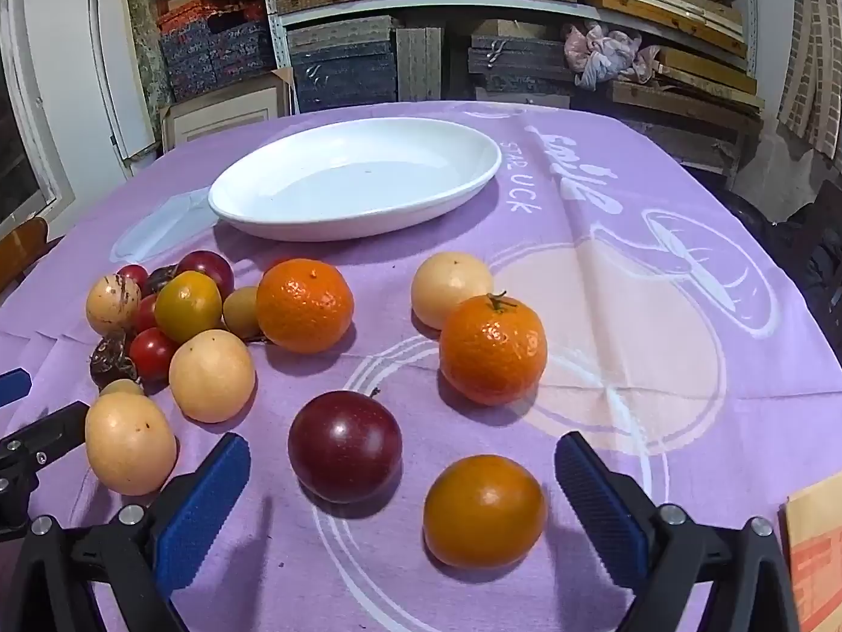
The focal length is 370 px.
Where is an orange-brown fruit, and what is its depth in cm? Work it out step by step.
Position in the image: (492, 340)
Edge pixels: (493, 295), (493, 405)
Size in the image = 405 - 295 = 110 px
Actual size ~ 4.4 cm
Depth = focal length * actual size / size in the image = 370 * 4.4 / 110 = 14.8 cm
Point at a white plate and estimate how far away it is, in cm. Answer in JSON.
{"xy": [371, 176], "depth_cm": 32.6}
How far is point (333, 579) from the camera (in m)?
0.11
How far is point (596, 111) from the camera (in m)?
1.03
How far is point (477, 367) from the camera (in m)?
0.14
